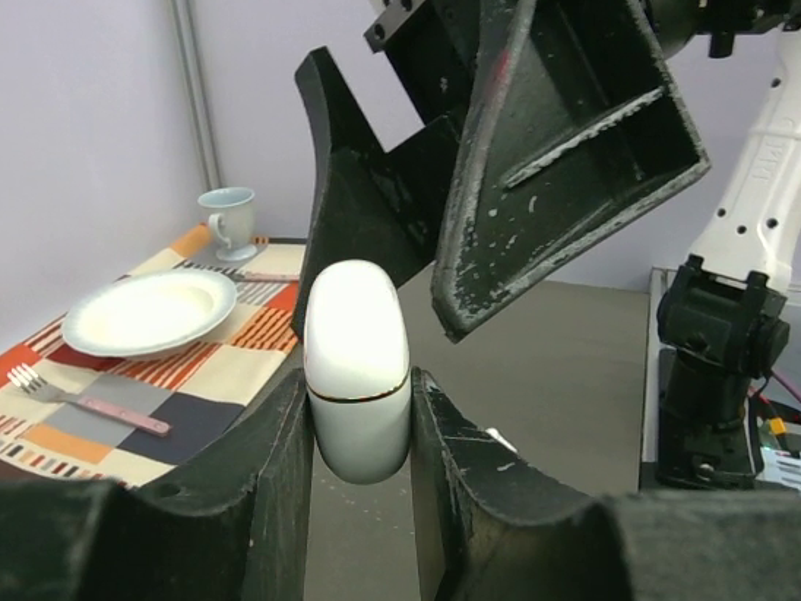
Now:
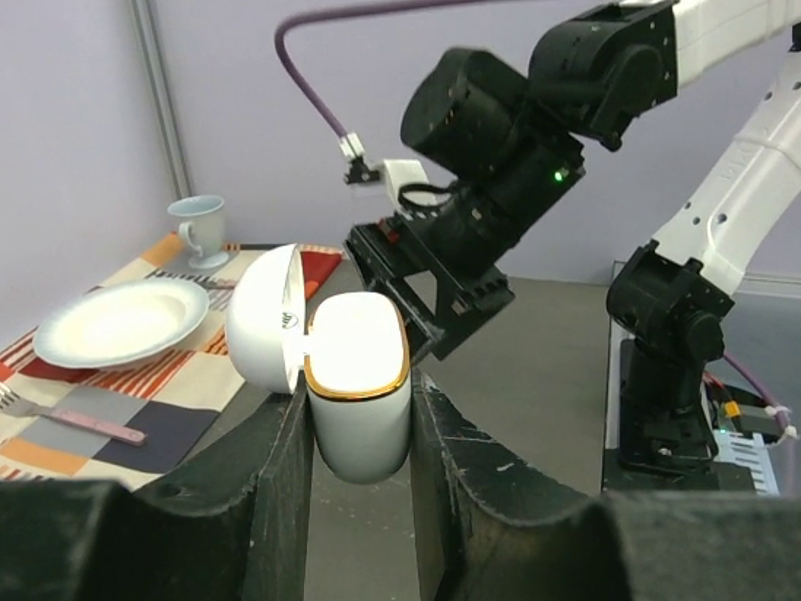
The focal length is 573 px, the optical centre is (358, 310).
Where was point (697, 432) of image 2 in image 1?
[741, 448]
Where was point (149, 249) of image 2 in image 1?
[178, 239]
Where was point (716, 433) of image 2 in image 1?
[761, 451]
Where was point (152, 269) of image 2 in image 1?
[180, 260]
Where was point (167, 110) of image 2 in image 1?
[200, 100]
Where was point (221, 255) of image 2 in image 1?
[249, 248]
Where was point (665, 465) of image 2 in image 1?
[707, 481]
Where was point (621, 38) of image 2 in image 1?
moved
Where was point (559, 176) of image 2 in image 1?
moved
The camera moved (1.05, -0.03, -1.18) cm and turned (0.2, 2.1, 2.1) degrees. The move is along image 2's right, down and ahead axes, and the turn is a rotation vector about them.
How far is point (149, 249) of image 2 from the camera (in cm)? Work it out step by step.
In image 1: (178, 239)
Lens distortion: small
With the camera's turn undone = (178, 239) rotated by (-0.2, -2.1, -2.1) degrees = (152, 247)
Parallax in x = 152 - 149 = 3 px, too small to triangulate
Estimated depth ≈ 93.9 cm
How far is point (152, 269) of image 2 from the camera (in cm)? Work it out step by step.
In image 1: (180, 260)
Lens distortion: small
With the camera's turn undone = (180, 260) rotated by (-0.2, -2.1, -2.1) degrees = (155, 268)
Parallax in x = 155 - 152 = 3 px, too small to triangulate
Estimated depth ≈ 89.3 cm
